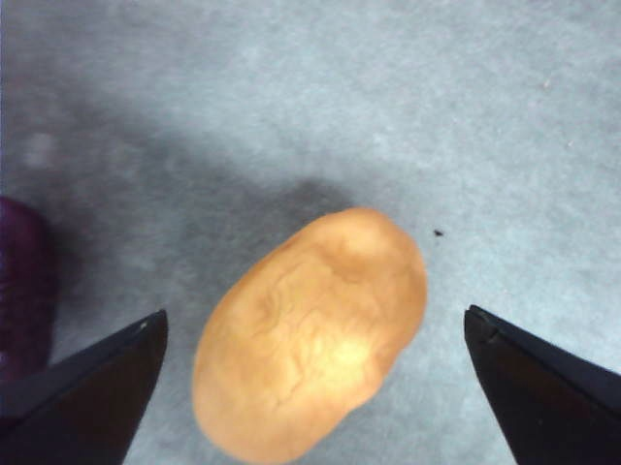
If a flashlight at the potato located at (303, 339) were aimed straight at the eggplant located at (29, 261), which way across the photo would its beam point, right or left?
left
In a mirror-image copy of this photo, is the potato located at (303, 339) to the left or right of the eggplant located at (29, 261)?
left
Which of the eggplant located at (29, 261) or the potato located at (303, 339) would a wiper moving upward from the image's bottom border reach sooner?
the potato
